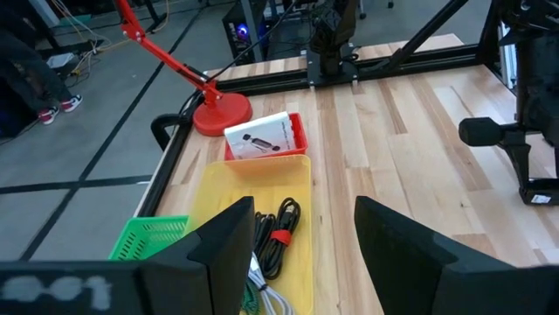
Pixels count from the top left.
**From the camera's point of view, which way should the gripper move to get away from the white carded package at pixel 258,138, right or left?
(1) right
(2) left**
1

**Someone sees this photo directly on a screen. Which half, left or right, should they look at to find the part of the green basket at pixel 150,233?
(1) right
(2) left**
2

